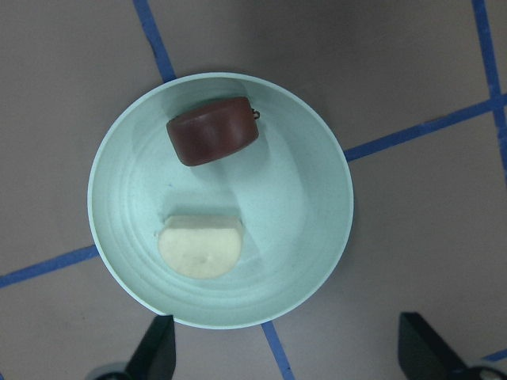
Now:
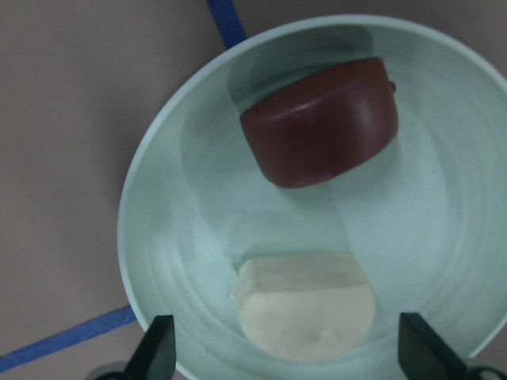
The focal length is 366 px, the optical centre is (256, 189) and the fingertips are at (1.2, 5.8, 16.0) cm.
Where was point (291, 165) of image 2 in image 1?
[190, 150]
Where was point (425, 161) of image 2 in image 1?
[286, 162]
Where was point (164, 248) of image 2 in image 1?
[117, 205]
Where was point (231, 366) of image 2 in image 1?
[156, 290]
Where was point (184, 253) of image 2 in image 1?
[131, 210]
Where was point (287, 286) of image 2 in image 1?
[188, 226]
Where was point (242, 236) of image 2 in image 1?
[168, 201]
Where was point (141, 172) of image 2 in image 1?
[105, 152]
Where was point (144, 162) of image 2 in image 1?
[108, 146]
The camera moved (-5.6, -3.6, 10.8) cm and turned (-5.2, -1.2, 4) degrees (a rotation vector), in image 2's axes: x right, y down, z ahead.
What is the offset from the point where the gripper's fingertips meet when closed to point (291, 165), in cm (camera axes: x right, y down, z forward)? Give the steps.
Match in image 1: (190, 150)
Lens distortion: small
Corrected for the turn = (190, 150) rotated by (5.2, 1.2, -4) degrees = (193, 121)
Parallax in x = 193 - 291 = -98 px
Pixels from centre = 193 - 256 = -63 px
Depth = (focal length * move right - pixels from centre * move ahead) / parallax = (366 * (-5.6) - (-63) * 10.8) / (-98) = (-2049.6 - (-680.4)) / (-98) = -1369.2 / (-98) = 14.0 cm
Right of the camera = (x - centre x) * depth / focal length = (291 - 256) * 14.0 / 366 = 1.3 cm
Down from the camera = (y - centre y) * depth / focal length = (165 - 189) * 14.0 / 366 = -0.9 cm
Offset = (right, down, depth) - fingertips = (1.3, -0.9, 14.0) - (1.2, 5.8, 16.0) = (0.1, -6.7, -2.0) cm
Would closing now pinch that exact spot? no
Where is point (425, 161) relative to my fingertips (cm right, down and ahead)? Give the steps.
Match in image 1: (286, 162)
Lens distortion: small
Corrected for the turn = (286, 162) rotated by (5.2, 1.2, -4) degrees = (291, 126)
Parallax in x = 291 - 425 = -134 px
Pixels from centre = 291 - 256 = 35 px
Depth = (focal length * move right - pixels from centre * move ahead) / parallax = (366 * (-5.6) - 35 * 10.8) / (-134) = (-2049.6 - 378) / (-134) = -2427.6 / (-134) = 18.1 cm
Right of the camera = (x - centre x) * depth / focal length = (425 - 256) * 18.1 / 366 = 8.4 cm
Down from the camera = (y - centre y) * depth / focal length = (161 - 189) * 18.1 / 366 = -1.4 cm
Offset = (right, down, depth) - fingertips = (8.4, -1.4, 18.1) - (1.2, 5.8, 16.0) = (7.2, -7.2, 2.1) cm
Would closing now pinch that exact spot? no
